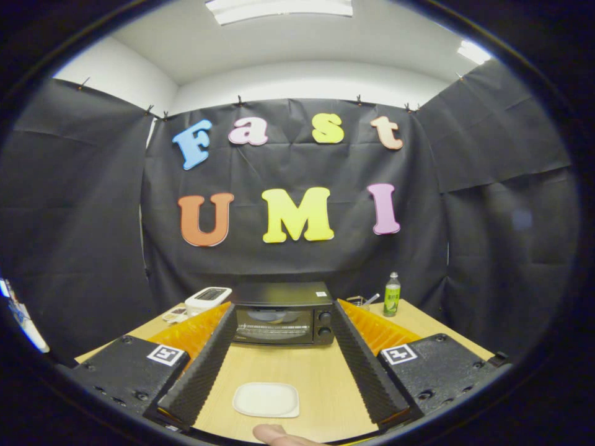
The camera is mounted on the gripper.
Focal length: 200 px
depth of point (x=356, y=181)
(in centimeters) Round it. Reply in plain English. Answer: About 107 centimetres.
What's the range from the camera to point (x=226, y=95)? (in centimeters) Round it. Reply in plain English. Answer: Its depth is about 120 centimetres.
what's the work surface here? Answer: A light wood-look table in front of black curtains.
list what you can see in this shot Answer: A black toaster oven, a green bottle, a flat white item on the table, colorful letters on a black curtain, a fingertip and two gripper jaws.
Measured from the camera, is point (x=300, y=215) farther than the closed toaster oven at (x=281, y=314)? Answer: Yes
depth from camera for point (x=225, y=162)
(in centimeters) Round it. Reply in plain English. Answer: Roughly 108 centimetres from the viewpoint.
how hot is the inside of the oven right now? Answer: Can't tell from a photo.
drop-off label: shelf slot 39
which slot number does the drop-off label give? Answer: Slot 39.
